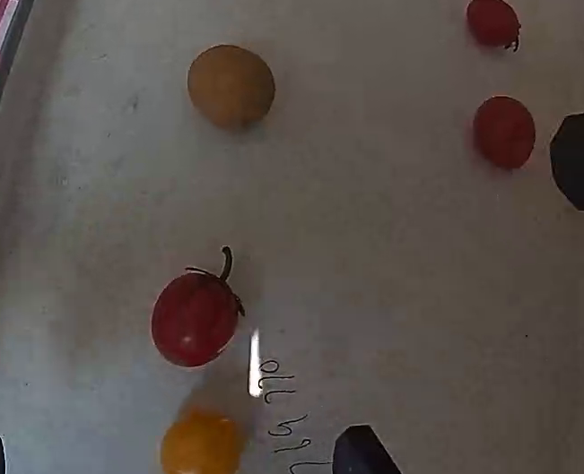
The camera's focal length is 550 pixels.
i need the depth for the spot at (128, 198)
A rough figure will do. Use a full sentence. The spot at (128, 198) sits 0.16 meters from the camera.
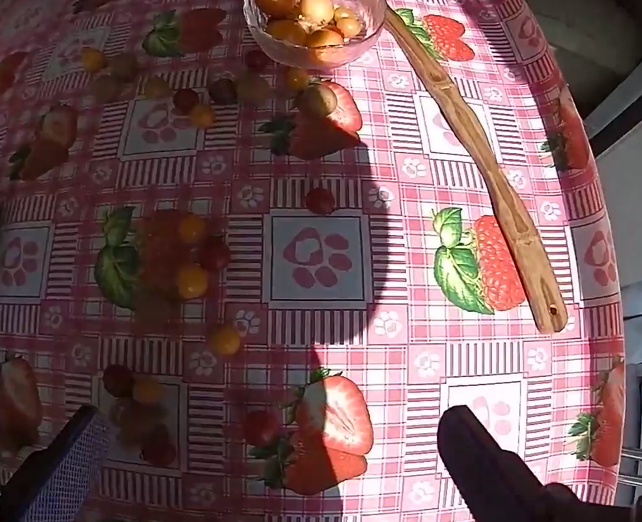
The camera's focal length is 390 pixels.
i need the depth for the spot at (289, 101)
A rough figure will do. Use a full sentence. The spot at (289, 101) sits 0.31 meters from the camera.
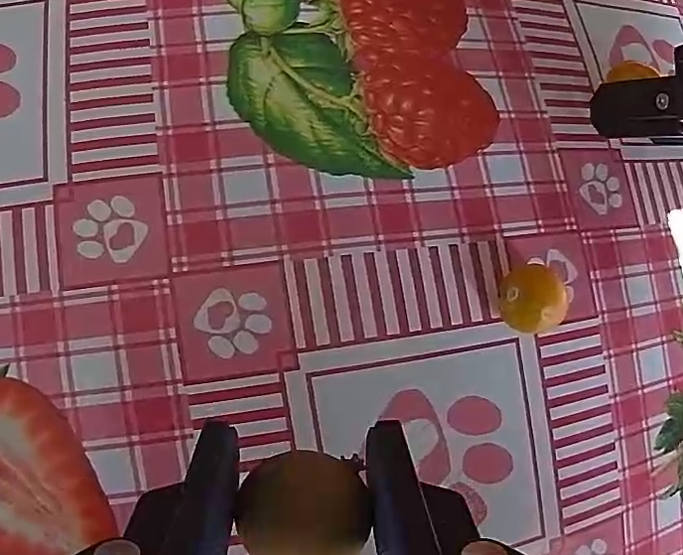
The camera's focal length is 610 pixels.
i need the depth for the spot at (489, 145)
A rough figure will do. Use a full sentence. The spot at (489, 145) sits 0.19 meters from the camera.
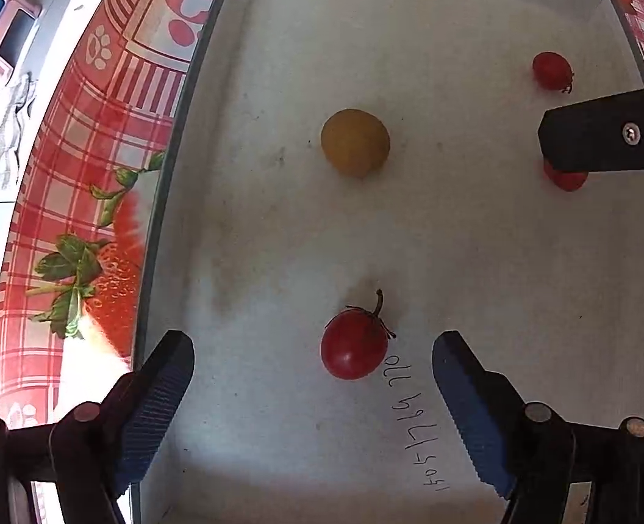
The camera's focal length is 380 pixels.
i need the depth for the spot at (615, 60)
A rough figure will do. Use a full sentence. The spot at (615, 60) sits 0.15 meters from the camera.
